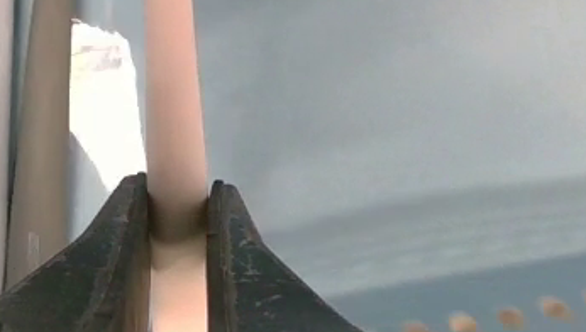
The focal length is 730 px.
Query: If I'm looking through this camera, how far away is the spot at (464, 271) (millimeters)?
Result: roughly 248mm
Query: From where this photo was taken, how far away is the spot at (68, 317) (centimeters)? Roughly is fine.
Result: roughly 8cm
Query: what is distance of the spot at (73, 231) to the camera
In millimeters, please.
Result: roughly 197mm
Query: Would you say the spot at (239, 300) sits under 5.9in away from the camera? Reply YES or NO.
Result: YES
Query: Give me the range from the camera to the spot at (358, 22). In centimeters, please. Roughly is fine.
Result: roughly 18cm
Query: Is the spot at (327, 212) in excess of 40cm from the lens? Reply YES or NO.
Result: NO
